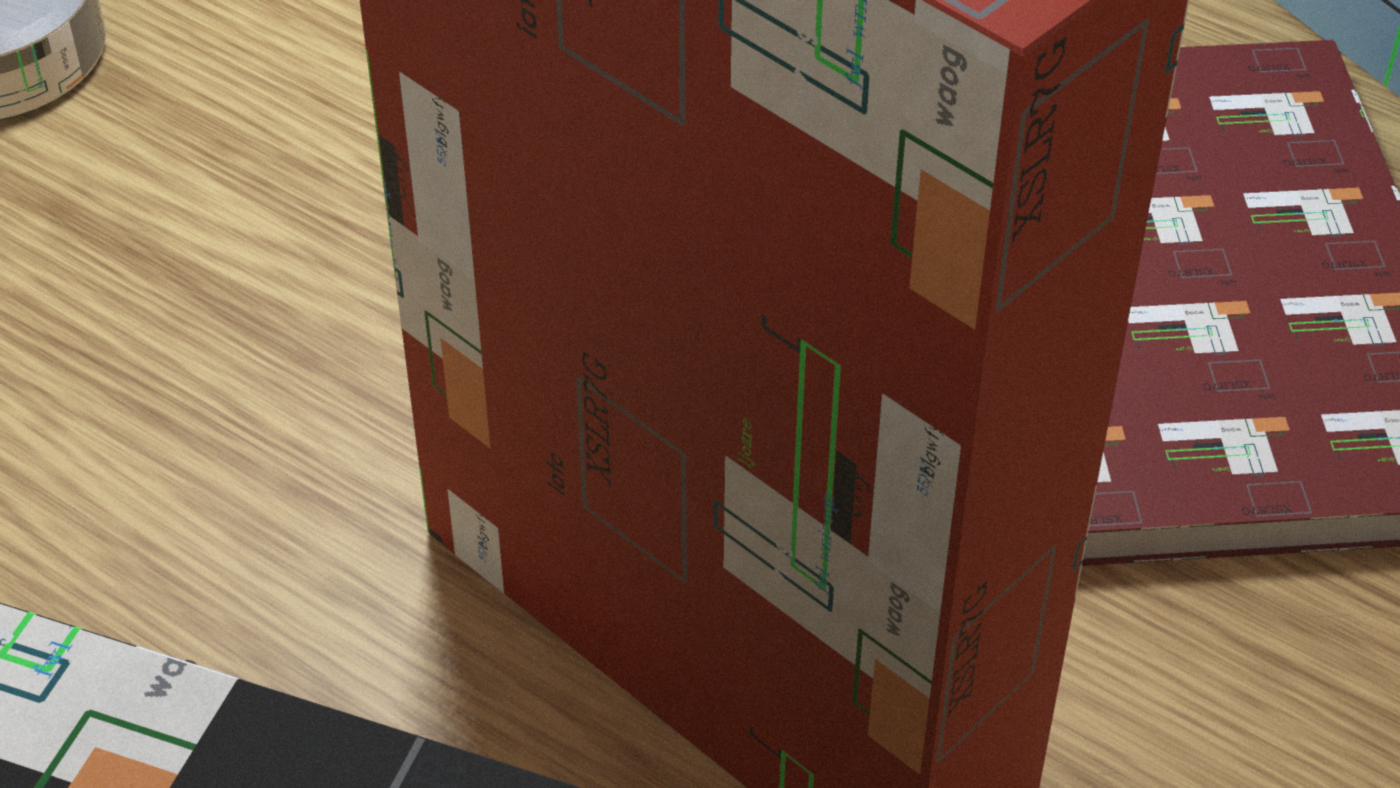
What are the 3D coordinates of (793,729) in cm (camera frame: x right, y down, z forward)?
(2.4, 8.6, 60.3)

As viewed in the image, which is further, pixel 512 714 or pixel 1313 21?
pixel 1313 21

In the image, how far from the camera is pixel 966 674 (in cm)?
54.7

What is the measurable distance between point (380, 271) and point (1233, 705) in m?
0.309

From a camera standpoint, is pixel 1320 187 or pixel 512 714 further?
pixel 1320 187

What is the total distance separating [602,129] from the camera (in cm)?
51.4

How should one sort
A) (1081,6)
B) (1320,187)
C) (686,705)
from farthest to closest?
(1320,187), (686,705), (1081,6)

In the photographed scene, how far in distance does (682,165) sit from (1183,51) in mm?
385

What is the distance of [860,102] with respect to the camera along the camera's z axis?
0.444m

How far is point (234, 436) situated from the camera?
72.9cm

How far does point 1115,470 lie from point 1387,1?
23.6 centimetres

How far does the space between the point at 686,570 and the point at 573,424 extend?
0.047m

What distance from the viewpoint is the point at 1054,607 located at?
0.569 m

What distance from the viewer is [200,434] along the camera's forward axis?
730mm

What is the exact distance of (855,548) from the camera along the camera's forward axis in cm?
53.3

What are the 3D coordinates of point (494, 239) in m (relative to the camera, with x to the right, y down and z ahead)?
(-0.050, -0.038, 0.575)

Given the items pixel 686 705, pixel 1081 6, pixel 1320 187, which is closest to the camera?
pixel 1081 6

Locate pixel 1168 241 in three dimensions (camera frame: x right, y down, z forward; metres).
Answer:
(0.152, -0.050, 0.767)

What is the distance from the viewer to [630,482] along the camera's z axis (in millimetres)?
593

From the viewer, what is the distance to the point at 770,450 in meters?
0.536

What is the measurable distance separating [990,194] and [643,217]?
4.36 inches

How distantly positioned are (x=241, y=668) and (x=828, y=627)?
0.195 meters
